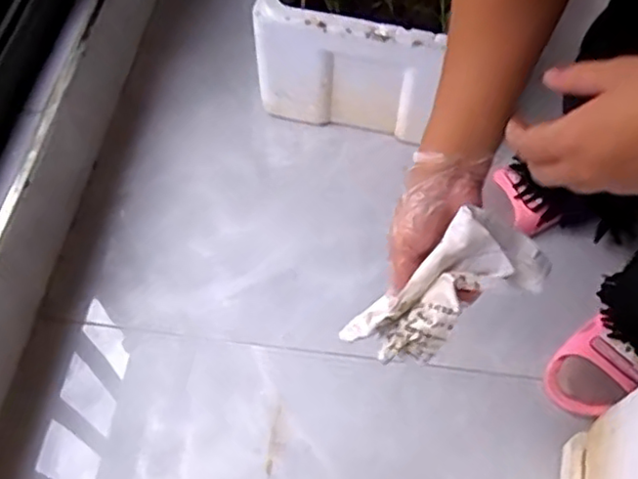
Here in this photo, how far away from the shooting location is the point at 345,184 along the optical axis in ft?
2.766

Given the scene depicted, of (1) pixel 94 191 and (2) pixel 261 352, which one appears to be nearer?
(2) pixel 261 352

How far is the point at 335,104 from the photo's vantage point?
872 millimetres

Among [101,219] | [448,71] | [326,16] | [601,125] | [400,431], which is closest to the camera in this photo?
[601,125]

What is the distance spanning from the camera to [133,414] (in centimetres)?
69.9

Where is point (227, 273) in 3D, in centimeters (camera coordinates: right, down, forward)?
(-11.2, 4.1, 77.5)

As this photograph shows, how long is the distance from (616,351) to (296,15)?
52.5cm

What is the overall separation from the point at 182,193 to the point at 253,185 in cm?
9.5

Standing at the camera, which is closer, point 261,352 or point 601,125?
point 601,125

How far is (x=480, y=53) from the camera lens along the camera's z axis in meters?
0.438

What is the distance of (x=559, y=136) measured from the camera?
371 millimetres

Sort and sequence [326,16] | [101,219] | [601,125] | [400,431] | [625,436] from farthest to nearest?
[101,219], [326,16], [400,431], [625,436], [601,125]

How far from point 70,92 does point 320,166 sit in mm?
329

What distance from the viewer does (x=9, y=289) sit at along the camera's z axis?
0.662 meters

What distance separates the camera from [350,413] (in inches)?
27.26

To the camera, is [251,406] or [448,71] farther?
[251,406]

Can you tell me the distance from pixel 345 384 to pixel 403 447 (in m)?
0.089

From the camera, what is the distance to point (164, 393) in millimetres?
710

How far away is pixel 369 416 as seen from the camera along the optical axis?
69.0 centimetres

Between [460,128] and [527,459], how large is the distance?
0.397 m

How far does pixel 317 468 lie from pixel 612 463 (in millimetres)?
279

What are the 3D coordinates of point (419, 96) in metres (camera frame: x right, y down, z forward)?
(0.128, -0.182, 0.815)

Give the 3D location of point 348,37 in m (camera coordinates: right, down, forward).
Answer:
(0.035, -0.241, 0.762)
